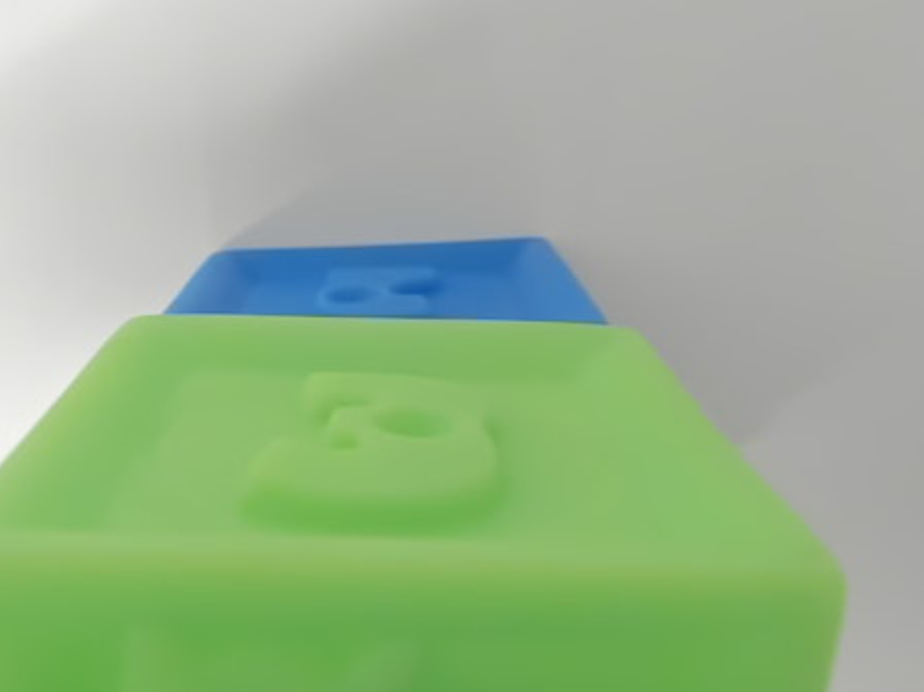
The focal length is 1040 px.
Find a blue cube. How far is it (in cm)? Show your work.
Location: (513, 277)
Edges: (198, 272), (579, 280)
Apparent size = √((579 − 198)² + (280 − 272)²) = 381 px
Physical size ≈ 5.6 cm
Depth = focal length × physical size ÷ apparent size = 1040 × 5.6 ÷ 381 = 15.3 cm
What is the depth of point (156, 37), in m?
0.16
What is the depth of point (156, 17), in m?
0.15
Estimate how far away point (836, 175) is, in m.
0.16
